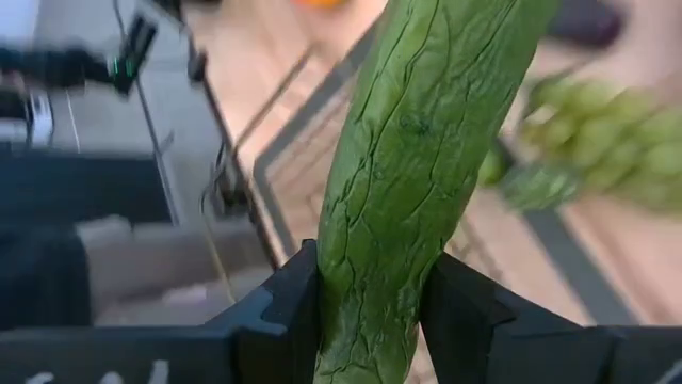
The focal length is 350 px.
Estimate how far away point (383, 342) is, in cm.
7.9
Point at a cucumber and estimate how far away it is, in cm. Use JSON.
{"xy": [449, 62], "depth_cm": 6.0}
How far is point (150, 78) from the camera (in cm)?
259.4
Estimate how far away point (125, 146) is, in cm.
264.8
